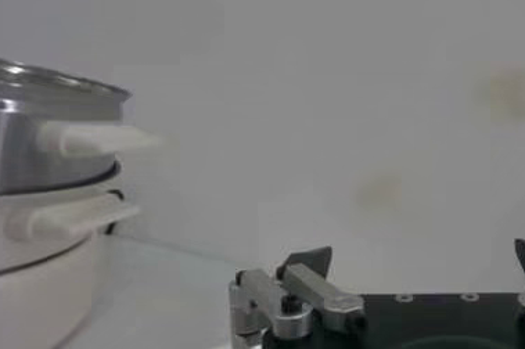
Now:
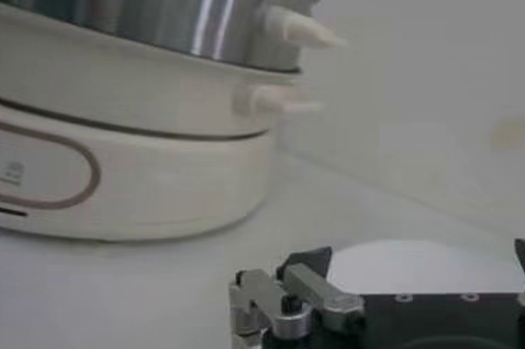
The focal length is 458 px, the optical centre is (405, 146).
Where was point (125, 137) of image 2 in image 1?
out of view
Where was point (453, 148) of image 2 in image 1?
[322, 216]
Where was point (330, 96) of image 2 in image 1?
[188, 177]
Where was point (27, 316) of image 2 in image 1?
out of view
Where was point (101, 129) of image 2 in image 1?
out of view
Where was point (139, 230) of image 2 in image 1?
out of view
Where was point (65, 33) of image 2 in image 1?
out of view
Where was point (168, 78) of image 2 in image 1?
out of view
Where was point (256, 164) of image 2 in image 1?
[68, 283]
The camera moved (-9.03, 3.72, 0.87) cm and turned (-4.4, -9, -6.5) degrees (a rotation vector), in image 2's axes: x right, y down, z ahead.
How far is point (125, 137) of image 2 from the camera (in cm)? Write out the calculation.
In image 1: out of view, so can't triangulate
Depth ≈ 30.1 cm
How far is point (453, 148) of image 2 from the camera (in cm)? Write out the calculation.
In image 1: (322, 216)
Lens distortion: small
Corrected for the turn = (322, 216) rotated by (4.4, 9, 6.5) degrees = (390, 174)
Shift in x = 390 − 453 = -63 px
Pixels from centre = 390 − 405 = -15 px
Depth = (focal length × move right − pixels from centre × move ahead) ÷ shift = (458 × (-9.03) − (-15) × 0.87) ÷ (-63) = (-4135.74 − (-13.05)) ÷ (-63) = -4122.69 ÷ (-63) = 65.4 cm
